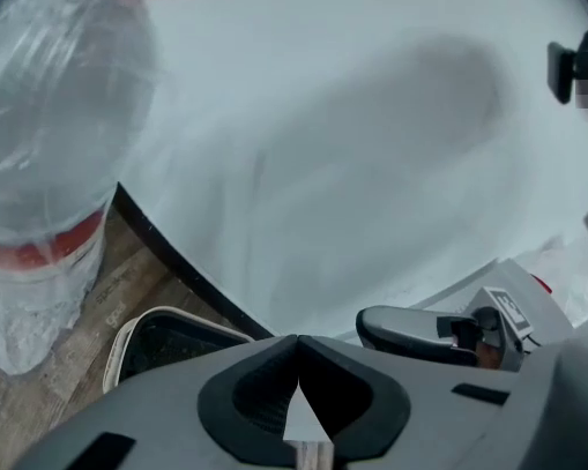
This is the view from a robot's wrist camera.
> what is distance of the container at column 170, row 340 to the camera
Around 22.1 cm.
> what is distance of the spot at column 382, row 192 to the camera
Around 30.2 cm.
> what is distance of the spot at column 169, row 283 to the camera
Around 39.6 cm.
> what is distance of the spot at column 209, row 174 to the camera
Around 31.4 cm.
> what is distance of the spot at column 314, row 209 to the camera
Around 32.9 cm.
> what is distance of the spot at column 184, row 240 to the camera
Around 38.0 cm.
